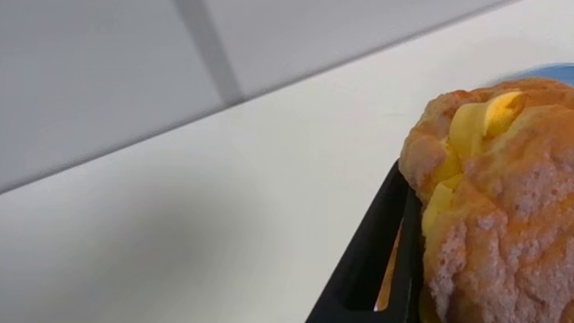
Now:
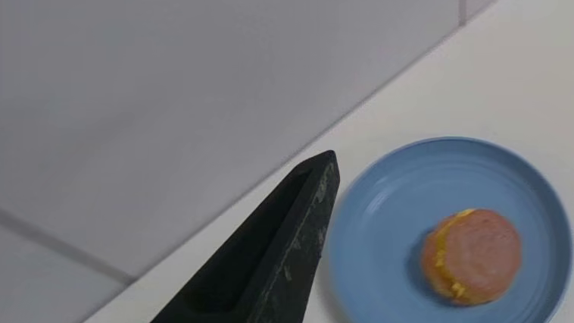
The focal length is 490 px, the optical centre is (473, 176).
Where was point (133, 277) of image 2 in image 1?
[244, 96]
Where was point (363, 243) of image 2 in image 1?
hidden
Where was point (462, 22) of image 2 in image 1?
out of view
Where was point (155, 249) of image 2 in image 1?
[278, 73]
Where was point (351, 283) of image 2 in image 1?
hidden
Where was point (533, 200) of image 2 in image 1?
out of view
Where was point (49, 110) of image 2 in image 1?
out of view
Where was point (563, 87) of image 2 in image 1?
out of view
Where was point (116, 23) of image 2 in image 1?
out of view
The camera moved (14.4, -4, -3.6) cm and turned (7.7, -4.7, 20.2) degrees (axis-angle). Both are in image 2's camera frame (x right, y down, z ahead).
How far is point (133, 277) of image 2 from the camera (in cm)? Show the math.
Same point in image 1: (244, 96)
Lens distortion: small
With the camera's turn undone = (244, 96) rotated by (-7.7, 4.7, -20.2) degrees = (289, 237)
Shift in x = 289 - 133 = 156 px
Pixels from centre = 289 - 473 = -184 px
Depth = (focal length · move right - pixels from centre · move ahead) / shift = (490 · 14.4 - (-184) · (-3.6)) / 156 = (7056 - 662.4) / 156 = 6393.6 / 156 = 41.0 cm
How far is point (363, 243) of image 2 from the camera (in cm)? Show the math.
Same point in image 1: hidden, so can't triangulate
Estimated depth ≈ 41.4 cm
